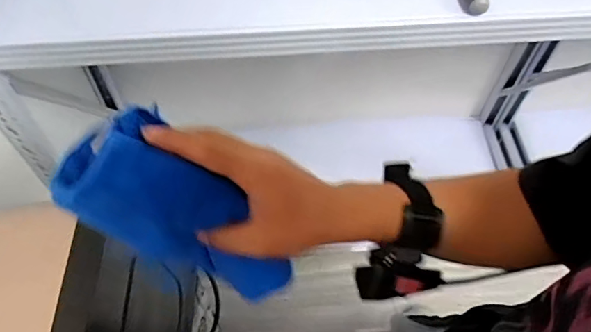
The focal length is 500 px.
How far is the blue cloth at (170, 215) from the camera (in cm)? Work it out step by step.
Opposite edges: (86, 134), (257, 301)
True size ≈ 17.5 cm
Size in pixels = √((257 − 86)² + (301 − 134)²) = 239 px
Depth = focal length × true size ÷ size in pixels = 500 × 17.5 ÷ 239 = 36.6 cm
